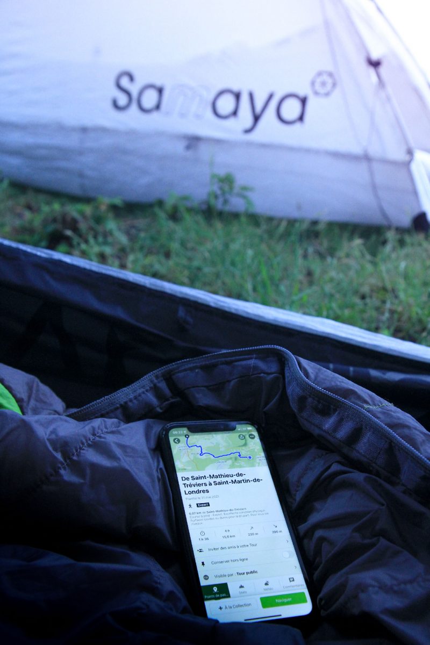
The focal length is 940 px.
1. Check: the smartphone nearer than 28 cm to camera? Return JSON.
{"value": false}
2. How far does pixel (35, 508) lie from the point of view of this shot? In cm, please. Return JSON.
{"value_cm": 54.1}
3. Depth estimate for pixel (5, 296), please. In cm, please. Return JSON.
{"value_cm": 68.9}
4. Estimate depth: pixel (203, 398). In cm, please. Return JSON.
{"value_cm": 62.7}
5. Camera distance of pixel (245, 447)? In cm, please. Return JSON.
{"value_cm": 61.9}
